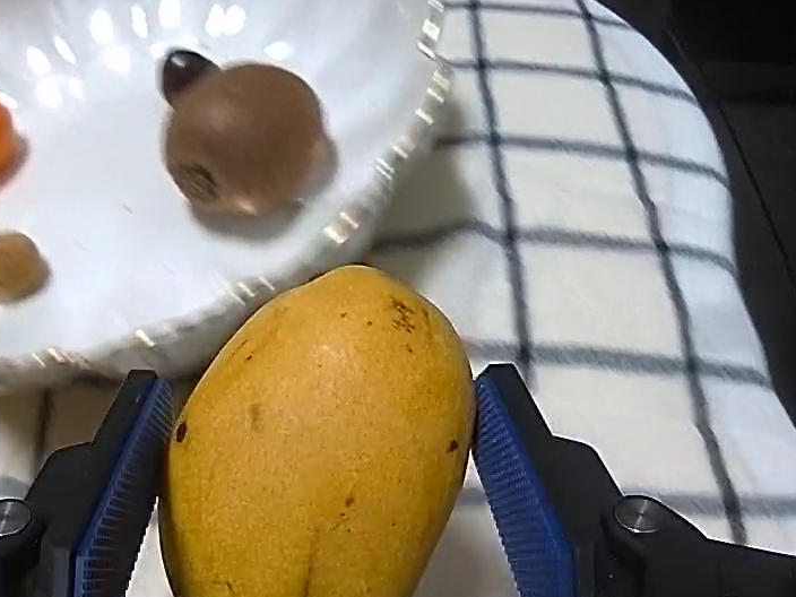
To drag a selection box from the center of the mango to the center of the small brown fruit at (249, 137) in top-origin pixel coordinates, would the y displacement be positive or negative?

Negative.

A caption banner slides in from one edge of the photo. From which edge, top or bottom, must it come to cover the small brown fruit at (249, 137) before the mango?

Top.

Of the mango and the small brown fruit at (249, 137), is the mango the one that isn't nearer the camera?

No.

